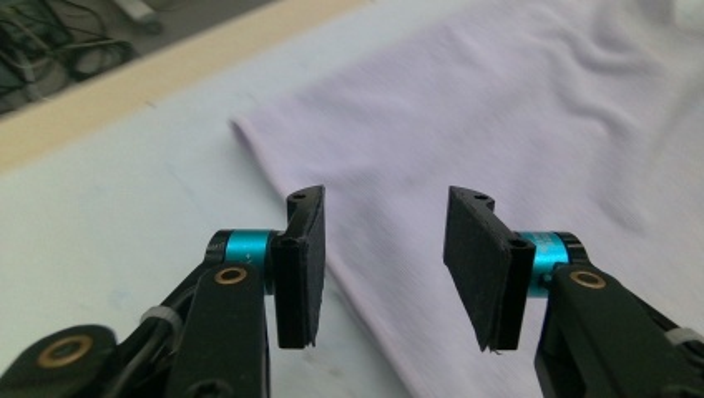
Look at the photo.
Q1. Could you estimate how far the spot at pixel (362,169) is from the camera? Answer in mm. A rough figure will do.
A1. 220

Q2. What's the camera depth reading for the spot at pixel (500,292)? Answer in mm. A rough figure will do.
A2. 75

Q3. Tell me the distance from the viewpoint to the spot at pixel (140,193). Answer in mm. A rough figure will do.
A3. 209

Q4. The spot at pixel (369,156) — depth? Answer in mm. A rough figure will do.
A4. 224

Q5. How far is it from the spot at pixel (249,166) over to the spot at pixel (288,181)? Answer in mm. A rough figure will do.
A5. 27

